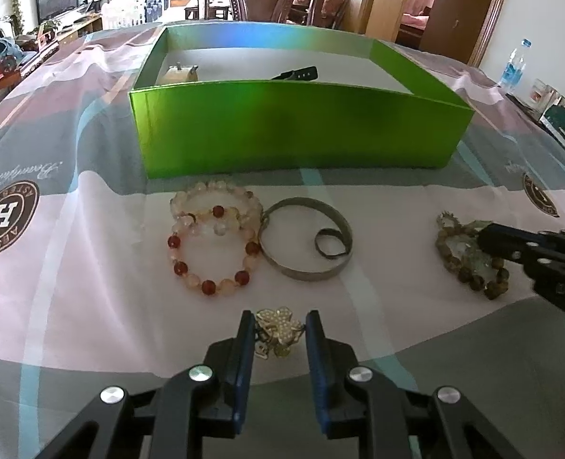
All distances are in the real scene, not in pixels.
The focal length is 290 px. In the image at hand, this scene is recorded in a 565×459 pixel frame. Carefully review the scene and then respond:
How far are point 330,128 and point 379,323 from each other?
135mm

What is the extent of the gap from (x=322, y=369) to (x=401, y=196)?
180mm

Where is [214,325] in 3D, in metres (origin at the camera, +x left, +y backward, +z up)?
(0.034, -0.138, -0.048)

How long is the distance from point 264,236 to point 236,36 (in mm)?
268

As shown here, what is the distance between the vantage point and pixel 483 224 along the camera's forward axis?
0.629ft

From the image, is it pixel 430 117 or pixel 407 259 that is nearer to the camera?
pixel 407 259

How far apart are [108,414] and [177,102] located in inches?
6.35

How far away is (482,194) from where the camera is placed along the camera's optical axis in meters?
0.250

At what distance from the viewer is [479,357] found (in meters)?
0.140

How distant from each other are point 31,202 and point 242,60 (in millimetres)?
281

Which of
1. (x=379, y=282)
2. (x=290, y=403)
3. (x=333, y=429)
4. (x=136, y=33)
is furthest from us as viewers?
(x=136, y=33)

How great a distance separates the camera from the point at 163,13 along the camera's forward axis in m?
3.731

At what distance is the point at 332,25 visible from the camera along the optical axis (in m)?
2.123

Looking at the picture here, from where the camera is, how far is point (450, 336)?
148 millimetres

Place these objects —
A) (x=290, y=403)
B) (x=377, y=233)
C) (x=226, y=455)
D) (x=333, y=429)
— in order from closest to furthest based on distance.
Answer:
(x=333, y=429), (x=226, y=455), (x=290, y=403), (x=377, y=233)

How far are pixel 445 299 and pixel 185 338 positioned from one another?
0.158m

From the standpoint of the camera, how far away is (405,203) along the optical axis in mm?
219

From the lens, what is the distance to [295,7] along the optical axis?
7.510 ft

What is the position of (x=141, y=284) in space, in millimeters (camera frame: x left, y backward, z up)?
(77, -145, -29)

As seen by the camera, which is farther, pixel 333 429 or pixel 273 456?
pixel 273 456

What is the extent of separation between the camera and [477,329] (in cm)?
15.3

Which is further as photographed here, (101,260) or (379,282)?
(379,282)

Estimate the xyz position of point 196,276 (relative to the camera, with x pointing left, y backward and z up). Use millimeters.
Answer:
(47, -153, -26)
